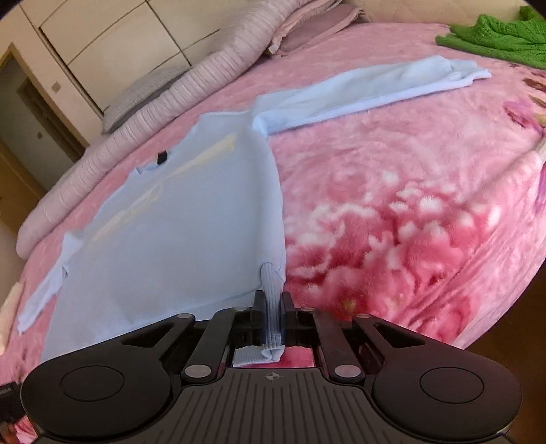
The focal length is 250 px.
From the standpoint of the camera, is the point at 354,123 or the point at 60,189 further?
the point at 60,189

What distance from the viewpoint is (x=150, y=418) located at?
40 millimetres

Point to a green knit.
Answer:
(498, 38)

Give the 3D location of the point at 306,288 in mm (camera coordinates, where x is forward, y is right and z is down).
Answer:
(152, 23, 29)

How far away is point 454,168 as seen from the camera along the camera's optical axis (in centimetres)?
14.8

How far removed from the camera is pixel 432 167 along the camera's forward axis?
15.9 centimetres

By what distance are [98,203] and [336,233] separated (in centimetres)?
67.4

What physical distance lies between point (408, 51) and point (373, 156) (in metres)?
0.38

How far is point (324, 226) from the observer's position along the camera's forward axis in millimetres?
173

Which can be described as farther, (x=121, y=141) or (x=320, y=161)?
(x=121, y=141)

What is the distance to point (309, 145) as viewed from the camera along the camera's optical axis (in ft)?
0.83

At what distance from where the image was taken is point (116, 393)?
45 millimetres

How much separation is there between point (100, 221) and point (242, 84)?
50.7 cm

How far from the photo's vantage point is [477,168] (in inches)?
5.42

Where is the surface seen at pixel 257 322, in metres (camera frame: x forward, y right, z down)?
(0.096, -0.004, 0.032)

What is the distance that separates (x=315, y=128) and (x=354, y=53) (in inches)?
14.33

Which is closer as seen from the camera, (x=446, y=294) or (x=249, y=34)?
(x=446, y=294)

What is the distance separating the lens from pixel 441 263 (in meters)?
0.12
